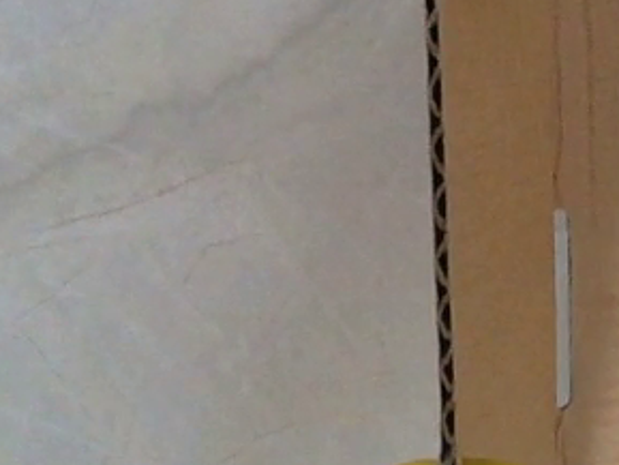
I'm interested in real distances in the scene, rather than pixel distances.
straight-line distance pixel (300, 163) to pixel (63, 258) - 0.053 m
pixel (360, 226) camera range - 0.182 m
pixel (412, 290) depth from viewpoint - 0.182 m
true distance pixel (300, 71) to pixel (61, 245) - 0.062 m
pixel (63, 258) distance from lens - 0.185 m
